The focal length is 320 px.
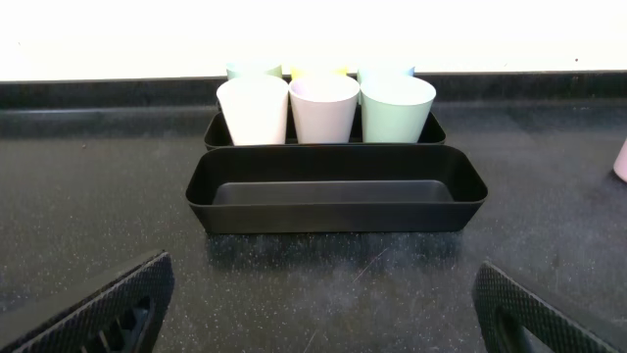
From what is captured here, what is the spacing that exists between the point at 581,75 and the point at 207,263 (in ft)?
1.88

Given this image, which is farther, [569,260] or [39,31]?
[39,31]

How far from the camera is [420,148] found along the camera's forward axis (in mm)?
321

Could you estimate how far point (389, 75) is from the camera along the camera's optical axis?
353 mm

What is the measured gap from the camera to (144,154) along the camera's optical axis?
404 mm

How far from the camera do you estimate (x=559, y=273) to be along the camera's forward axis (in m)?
0.26

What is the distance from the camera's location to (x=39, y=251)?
0.935ft

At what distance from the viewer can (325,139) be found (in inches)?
13.51

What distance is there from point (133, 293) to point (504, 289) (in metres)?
0.10

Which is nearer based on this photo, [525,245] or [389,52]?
[525,245]

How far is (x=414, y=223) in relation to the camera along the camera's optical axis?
280 mm

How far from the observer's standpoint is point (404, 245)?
283mm

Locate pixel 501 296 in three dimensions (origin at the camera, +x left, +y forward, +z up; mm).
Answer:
(-52, 84, -32)

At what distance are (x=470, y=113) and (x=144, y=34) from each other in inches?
19.06

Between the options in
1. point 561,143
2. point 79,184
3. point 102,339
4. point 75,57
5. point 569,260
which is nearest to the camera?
point 102,339

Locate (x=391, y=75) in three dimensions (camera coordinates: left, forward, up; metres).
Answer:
(-0.094, 0.352, 0.113)

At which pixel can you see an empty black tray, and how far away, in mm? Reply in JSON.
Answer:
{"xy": [337, 186], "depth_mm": 344}

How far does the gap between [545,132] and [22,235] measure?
620mm
